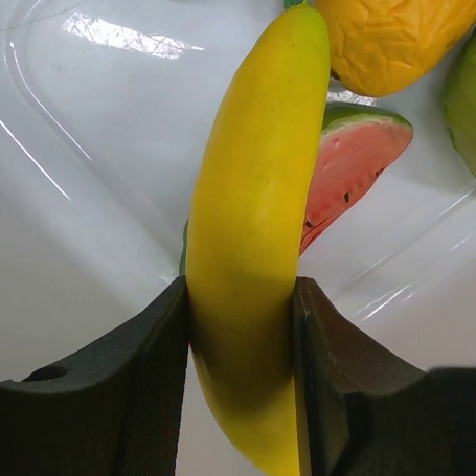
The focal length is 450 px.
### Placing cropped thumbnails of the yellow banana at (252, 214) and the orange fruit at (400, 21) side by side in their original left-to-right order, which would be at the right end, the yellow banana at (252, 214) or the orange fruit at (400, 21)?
the orange fruit

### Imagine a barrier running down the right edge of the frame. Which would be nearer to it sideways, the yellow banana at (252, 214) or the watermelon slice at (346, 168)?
the watermelon slice

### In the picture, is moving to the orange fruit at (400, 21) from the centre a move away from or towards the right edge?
towards

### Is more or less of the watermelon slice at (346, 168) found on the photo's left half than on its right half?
less

